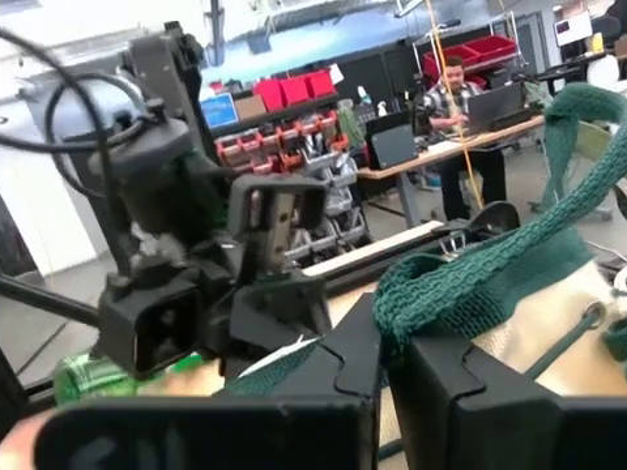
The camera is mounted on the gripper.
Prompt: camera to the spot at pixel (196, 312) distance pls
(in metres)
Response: The camera is 0.254 m from the spot at pixel (196, 312).

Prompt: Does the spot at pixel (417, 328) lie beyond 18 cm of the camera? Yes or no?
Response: No

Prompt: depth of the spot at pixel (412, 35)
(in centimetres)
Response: Approximately 454.9 cm.

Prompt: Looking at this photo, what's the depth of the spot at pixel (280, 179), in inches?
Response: Maybe 9.3 in.

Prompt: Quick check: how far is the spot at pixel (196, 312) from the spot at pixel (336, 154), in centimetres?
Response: roughly 200.3 cm

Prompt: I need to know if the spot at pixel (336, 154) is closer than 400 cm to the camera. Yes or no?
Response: Yes

